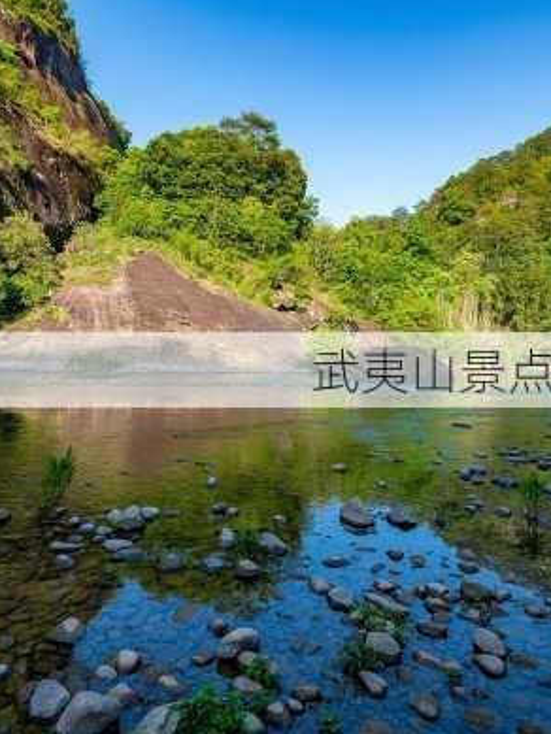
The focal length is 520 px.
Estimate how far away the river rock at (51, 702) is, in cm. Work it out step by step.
Edge pixels: (28, 699), (70, 699)
Physical size ≈ 25.9 cm
Size in the image = 70 - 28 = 42 px
Depth = focal length · physical size / size in the image = 520 · 25.9 / 42 = 320.7 cm
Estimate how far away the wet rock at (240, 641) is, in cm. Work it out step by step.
Edge pixels: (216, 650), (259, 634)
Physical size ≈ 35.2 cm
Size in the image = √((259 - 216)² + (650 - 634)²) = 46 px
Depth = focal length · physical size / size in the image = 520 · 35.2 / 46 = 397.9 cm
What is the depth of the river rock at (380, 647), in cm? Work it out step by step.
Edge pixels: (367, 632), (399, 660)
Physical size ≈ 32.3 cm
Size in the image = √((399 - 367)² + (660 - 632)²) = 43 px
Depth = focal length · physical size / size in the image = 520 · 32.3 / 43 = 390.6 cm
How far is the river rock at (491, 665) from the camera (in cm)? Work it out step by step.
Edge pixels: (472, 660), (506, 668)
Physical size ≈ 25.7 cm
Size in the image = √((506 - 472)² + (668 - 660)²) = 35 px
Depth = focal length · physical size / size in the image = 520 · 25.7 / 35 = 381.8 cm
